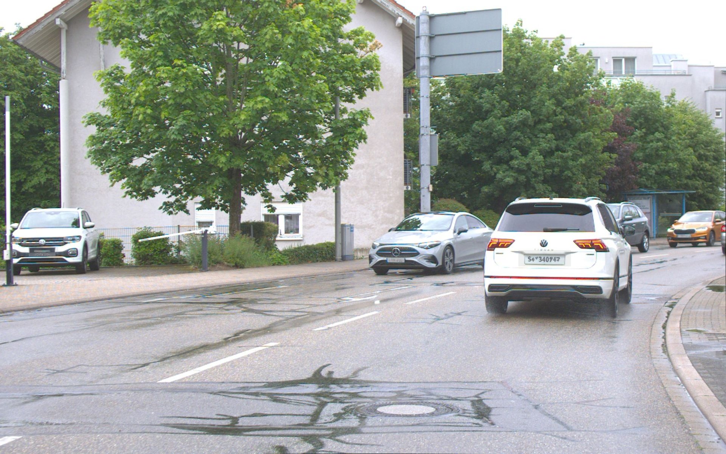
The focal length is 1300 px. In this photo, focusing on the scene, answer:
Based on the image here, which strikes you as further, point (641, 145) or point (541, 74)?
point (641, 145)

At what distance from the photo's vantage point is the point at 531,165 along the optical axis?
4919 centimetres

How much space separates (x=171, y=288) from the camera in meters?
24.2

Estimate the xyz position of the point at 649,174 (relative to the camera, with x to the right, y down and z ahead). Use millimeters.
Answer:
(13593, -2205, 60869)

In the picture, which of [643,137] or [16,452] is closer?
[16,452]

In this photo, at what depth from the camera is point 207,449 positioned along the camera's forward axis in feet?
26.5

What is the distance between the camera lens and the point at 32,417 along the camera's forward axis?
9238mm

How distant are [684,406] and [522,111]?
41.1m

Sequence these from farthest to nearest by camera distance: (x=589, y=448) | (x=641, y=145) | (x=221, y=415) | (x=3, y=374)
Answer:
(x=641, y=145) > (x=3, y=374) > (x=221, y=415) > (x=589, y=448)

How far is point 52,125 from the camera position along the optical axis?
78937 mm

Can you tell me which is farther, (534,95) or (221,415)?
(534,95)

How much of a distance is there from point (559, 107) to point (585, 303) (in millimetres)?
32926

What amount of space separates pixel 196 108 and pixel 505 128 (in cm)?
1960

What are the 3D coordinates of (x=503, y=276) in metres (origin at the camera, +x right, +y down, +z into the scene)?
(1.89, 0.71, 17.06)

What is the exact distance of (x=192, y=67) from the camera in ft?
104

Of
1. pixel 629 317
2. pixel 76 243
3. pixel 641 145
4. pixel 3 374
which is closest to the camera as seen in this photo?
pixel 3 374

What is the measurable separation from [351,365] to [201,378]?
72.2 inches

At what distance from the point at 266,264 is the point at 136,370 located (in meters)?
20.3

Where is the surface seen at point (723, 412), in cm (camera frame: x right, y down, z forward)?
(271, 141, 969)

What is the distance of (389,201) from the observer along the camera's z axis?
4581 centimetres

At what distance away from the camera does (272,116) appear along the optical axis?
31670mm

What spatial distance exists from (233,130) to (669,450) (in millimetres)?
24159

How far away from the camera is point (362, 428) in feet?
29.6
